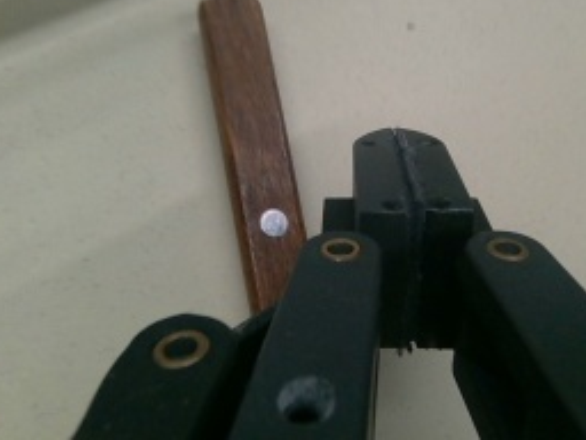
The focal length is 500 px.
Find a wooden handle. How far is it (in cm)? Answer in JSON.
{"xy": [264, 193], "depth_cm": 11.0}
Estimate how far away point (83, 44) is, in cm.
12.3
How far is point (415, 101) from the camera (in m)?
0.140
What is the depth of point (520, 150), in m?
0.142
